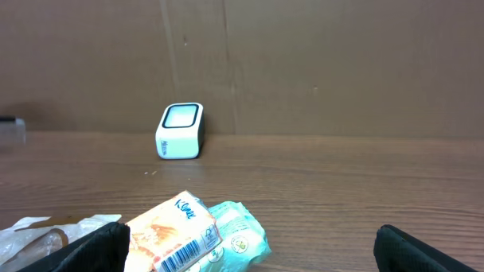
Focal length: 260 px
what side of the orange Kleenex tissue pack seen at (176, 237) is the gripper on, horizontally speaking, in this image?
right
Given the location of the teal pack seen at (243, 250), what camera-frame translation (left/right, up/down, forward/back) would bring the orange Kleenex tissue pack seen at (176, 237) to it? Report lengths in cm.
right 4.5; down 1.4; forward 1.2
